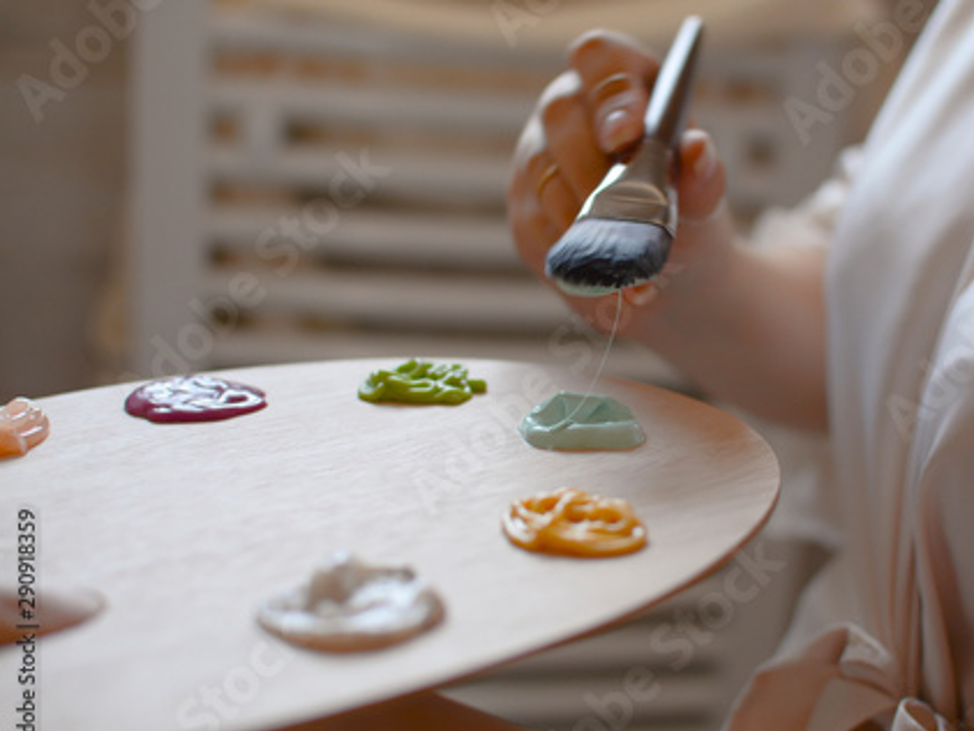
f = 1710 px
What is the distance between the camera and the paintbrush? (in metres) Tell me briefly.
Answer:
In this image, the depth of the paintbrush is roughly 0.656m.
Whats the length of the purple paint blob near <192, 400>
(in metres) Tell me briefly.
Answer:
The actual length of the purple paint blob near <192, 400> is close to 0.054m.
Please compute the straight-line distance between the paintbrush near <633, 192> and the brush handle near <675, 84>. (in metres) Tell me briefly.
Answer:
The distance from the paintbrush near <633, 192> to the brush handle near <675, 84> is 0.097m.
